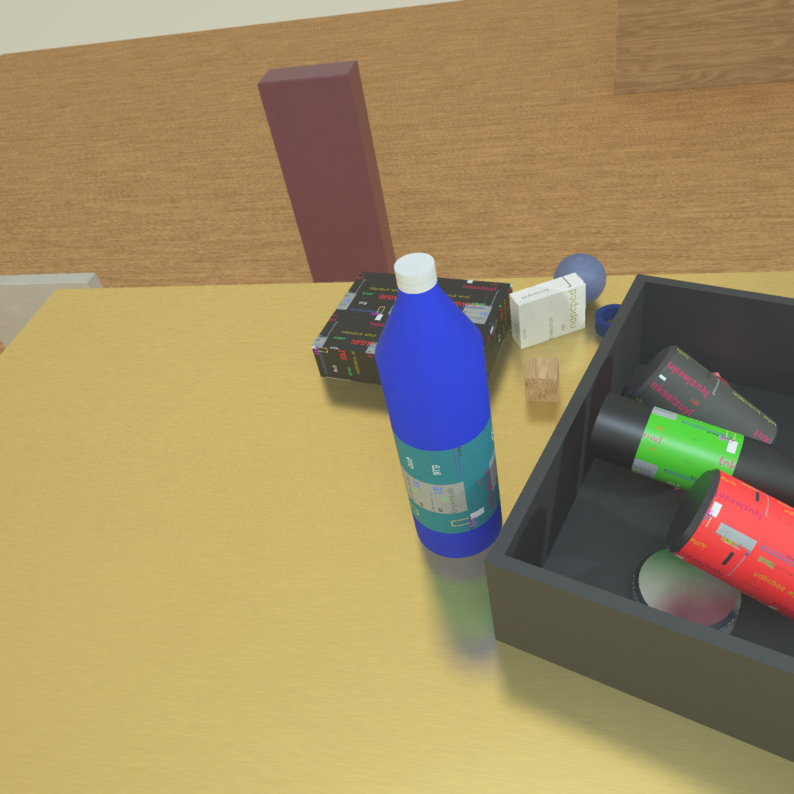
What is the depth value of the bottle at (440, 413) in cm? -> I'd say 60 cm.
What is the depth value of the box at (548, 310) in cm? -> I'd say 91 cm.
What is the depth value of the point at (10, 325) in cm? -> I'd say 216 cm.
